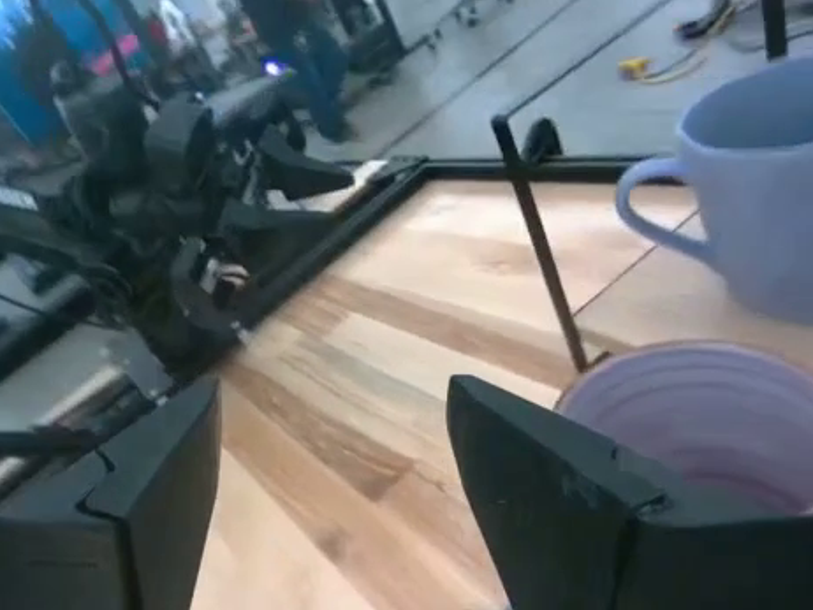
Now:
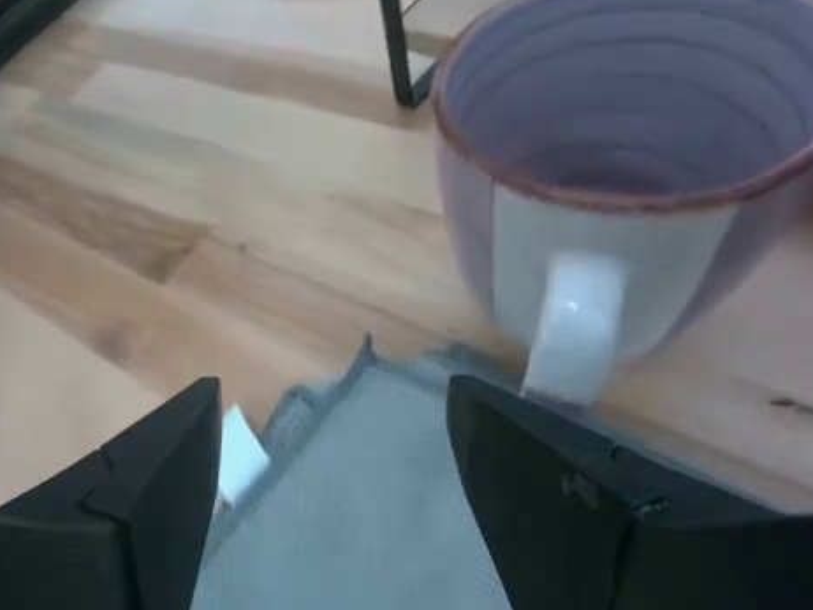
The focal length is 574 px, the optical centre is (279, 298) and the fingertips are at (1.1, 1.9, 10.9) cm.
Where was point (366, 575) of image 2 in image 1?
out of view
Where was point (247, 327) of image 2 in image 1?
[435, 553]
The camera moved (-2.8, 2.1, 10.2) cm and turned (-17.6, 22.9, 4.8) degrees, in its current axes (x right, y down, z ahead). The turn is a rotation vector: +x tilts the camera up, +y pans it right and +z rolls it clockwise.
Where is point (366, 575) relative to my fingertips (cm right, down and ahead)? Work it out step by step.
Match in image 1: out of view, so can't triangulate
Depth ~ 16.9 cm
Right of the camera = (x - centre x) * depth / focal length = (366 - 279) * 16.9 / 574 = 2.6 cm
Down from the camera = (y - centre y) * depth / focal length = (575 - 298) * 16.9 / 574 = 8.2 cm
From the fingertips = (right, down, depth) - fingertips = (2.6, 8.2, 16.9) - (1.1, 1.9, 10.9) = (1.5, 6.3, 6.0) cm
Between the fingers? no
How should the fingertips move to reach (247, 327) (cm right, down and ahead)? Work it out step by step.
Match in image 1: (435, 553)
Lens distortion: small, but the point shifts too little to triangulate reliably
Depth ~ 24.7 cm
Right of the camera = (x - centre x) * depth / focal length = (247 - 279) * 24.7 / 574 = -1.4 cm
Down from the camera = (y - centre y) * depth / focal length = (327 - 298) * 24.7 / 574 = 1.2 cm
From the fingertips = (right, down, depth) - fingertips = (-1.4, 1.2, 24.7) - (1.1, 1.9, 10.9) = (-2.5, -0.7, 13.8) cm
Between the fingers? no
